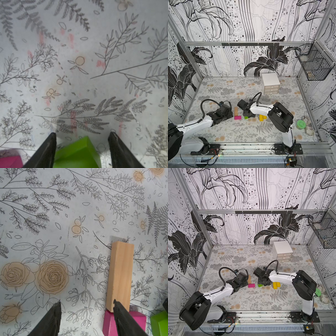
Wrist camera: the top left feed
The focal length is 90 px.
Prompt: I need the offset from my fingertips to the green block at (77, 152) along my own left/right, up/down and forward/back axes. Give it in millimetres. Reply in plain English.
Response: Measured from the fingertips in the gripper frame, the green block at (77, 152) lies 5 mm left, 4 mm down and 11 mm back.

